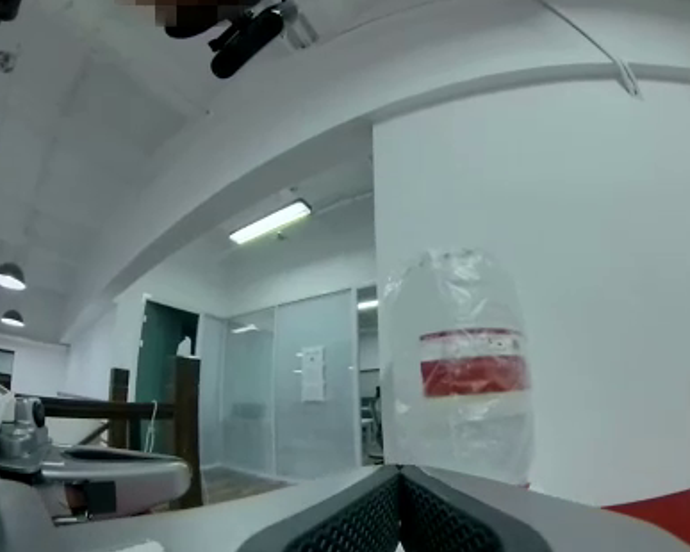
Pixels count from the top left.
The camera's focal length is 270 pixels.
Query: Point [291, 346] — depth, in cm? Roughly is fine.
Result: 317
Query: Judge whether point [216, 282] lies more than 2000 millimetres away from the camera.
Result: Yes.
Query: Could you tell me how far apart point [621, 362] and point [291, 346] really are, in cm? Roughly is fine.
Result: 313
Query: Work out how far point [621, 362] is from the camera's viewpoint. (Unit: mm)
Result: 377
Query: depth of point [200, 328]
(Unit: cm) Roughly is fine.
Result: 361
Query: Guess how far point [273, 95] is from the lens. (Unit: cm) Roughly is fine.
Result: 152
